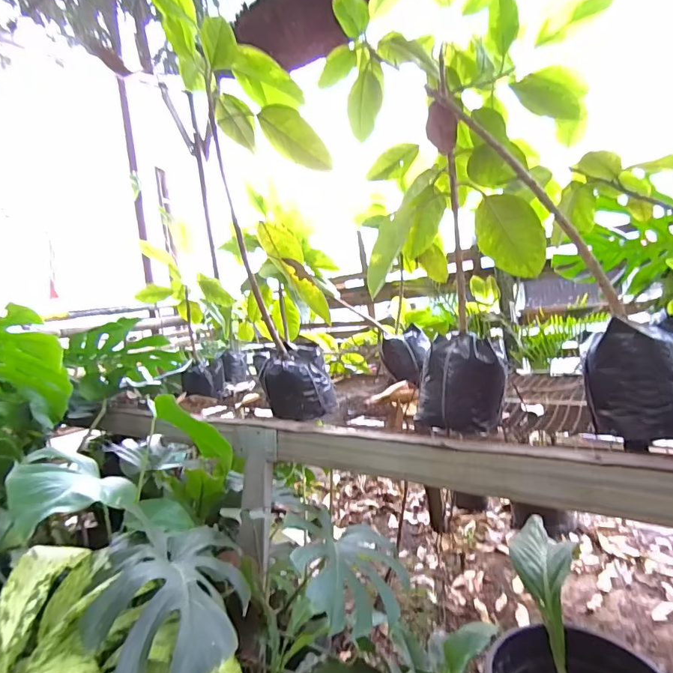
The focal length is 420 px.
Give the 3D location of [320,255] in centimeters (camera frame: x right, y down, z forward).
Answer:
(-6.6, -33.8, 172.3)

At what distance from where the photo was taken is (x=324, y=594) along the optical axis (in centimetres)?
66.0

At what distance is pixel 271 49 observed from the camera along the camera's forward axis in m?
1.469

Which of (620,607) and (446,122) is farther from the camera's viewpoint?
(620,607)

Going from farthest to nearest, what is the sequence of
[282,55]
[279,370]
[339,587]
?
[282,55] > [279,370] > [339,587]

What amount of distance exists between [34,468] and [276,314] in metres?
1.257

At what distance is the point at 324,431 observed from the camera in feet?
3.075

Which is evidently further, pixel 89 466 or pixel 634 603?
pixel 634 603

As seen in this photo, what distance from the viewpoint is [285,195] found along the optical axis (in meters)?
1.796

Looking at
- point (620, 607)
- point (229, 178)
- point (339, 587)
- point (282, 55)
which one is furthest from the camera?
point (229, 178)

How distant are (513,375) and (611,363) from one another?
0.709 meters

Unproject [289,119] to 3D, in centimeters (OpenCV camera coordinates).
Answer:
(-9.2, -42.7, 80.9)

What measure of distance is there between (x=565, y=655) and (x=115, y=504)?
3.081 feet

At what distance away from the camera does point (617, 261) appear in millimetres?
1392

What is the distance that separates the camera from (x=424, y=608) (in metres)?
1.357

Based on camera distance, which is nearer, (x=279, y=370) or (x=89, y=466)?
(x=89, y=466)

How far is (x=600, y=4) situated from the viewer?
2.406 feet

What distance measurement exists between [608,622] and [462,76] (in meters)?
1.535

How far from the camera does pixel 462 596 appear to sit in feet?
4.491

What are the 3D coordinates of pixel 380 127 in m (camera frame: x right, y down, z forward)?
(0.161, -0.768, 1.507)

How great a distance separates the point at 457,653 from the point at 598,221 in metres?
1.294

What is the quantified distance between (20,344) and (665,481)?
5.107ft

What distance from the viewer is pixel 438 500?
5.949 ft
